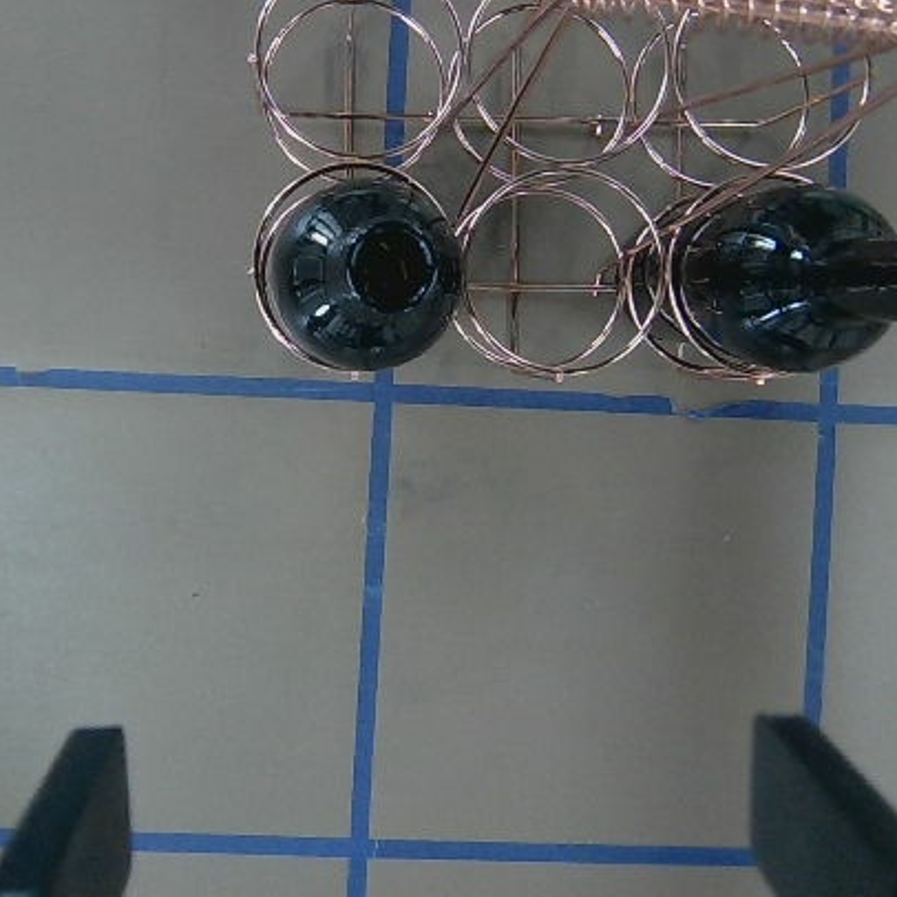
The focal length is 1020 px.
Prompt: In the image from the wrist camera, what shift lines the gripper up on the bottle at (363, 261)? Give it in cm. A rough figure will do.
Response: Move the gripper 1 centimeter to the left and 8 centimeters up.

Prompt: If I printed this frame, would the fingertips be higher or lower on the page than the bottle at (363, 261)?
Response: In the frame, the fingertips appear lower than the bottle at (363, 261).

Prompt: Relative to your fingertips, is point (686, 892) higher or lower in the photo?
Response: In the photo, point (686, 892) appears lower than the fingertips.

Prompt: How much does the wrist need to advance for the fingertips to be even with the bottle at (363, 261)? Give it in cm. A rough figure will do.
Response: Looks like 13 centimeters.

